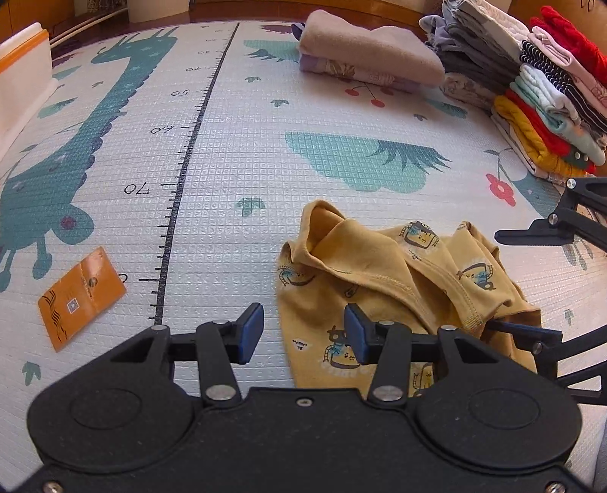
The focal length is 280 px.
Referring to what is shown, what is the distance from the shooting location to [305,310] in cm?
19.4

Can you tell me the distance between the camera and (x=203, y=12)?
815 millimetres

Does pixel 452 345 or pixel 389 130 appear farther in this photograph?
pixel 389 130

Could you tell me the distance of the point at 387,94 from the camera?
43.0 cm

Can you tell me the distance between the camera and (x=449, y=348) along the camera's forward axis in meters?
0.078

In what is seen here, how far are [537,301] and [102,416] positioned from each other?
0.365m

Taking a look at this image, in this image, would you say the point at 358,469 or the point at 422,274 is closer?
the point at 358,469

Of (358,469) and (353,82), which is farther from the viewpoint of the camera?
(353,82)

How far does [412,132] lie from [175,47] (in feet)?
1.809

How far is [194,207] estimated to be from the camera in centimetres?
23.9

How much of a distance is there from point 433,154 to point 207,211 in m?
0.296

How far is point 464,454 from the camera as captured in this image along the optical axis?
36 millimetres

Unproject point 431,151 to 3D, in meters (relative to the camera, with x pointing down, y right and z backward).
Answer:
(-0.129, 0.175, -0.348)

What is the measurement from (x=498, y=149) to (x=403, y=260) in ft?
1.329

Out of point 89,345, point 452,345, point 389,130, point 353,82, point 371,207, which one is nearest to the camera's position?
point 452,345

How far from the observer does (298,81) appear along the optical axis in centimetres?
40.8

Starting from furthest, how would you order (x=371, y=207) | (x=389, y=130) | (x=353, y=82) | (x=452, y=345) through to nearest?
(x=353, y=82) > (x=389, y=130) > (x=371, y=207) > (x=452, y=345)

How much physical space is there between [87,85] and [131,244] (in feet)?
1.516

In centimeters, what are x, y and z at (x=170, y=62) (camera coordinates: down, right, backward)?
(-35.7, -26.4, -42.4)

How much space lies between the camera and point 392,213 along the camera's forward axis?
0.878 ft

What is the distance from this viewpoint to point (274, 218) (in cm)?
24.5

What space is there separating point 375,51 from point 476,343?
1.464ft

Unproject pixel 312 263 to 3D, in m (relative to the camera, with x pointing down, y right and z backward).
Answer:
(0.012, 0.005, -0.186)
